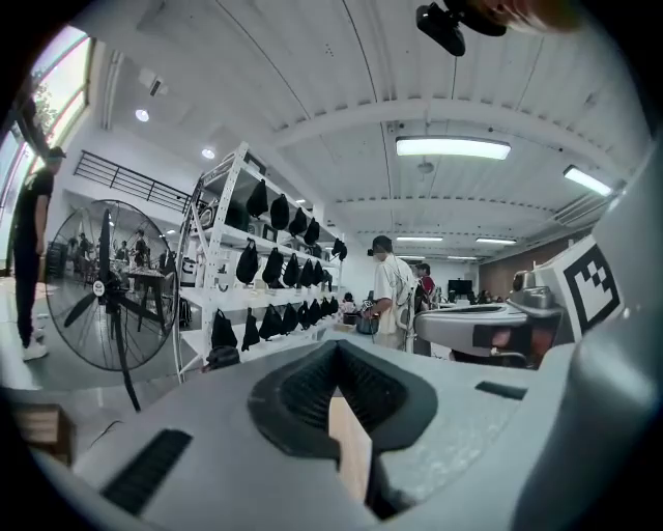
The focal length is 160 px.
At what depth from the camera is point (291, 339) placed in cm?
132.7

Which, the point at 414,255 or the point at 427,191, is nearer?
the point at 427,191

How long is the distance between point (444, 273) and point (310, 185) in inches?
204.70

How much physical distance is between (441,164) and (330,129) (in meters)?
1.66

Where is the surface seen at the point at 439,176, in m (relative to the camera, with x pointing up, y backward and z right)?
(1.392, -2.048, 1.712)

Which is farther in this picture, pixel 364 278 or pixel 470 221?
pixel 364 278

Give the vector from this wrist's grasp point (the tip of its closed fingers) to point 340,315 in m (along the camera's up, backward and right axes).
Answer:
(-0.716, -2.111, 0.095)

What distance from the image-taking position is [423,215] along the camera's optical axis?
3.40 m

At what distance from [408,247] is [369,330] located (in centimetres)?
429.3

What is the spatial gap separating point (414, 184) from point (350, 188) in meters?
1.17

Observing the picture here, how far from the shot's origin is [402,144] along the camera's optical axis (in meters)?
1.25

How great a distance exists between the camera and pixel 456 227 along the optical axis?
372.5cm

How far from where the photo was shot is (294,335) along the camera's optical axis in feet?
4.54

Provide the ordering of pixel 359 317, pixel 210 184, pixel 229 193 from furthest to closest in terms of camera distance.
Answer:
pixel 359 317 > pixel 210 184 > pixel 229 193

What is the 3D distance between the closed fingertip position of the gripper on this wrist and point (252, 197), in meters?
1.04

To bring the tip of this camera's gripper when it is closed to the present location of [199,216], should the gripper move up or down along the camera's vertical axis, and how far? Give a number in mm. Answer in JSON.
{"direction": "up", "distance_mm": 391}

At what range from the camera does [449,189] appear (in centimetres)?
229.4

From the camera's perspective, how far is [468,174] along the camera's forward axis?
1.79 m

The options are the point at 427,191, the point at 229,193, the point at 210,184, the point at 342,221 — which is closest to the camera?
the point at 229,193

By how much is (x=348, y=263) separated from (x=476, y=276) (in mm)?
4791

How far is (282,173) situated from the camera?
6.696 ft

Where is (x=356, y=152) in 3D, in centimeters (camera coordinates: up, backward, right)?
(152.9, -189.7, 32.6)

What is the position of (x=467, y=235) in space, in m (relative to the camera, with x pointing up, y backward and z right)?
(0.862, -4.014, 4.236)

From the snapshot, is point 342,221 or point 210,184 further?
point 342,221

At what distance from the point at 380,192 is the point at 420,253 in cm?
322.2

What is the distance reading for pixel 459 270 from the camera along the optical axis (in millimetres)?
4702

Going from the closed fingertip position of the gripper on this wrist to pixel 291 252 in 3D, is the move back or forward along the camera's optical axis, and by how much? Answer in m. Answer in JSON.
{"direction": "forward", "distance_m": 1.194}
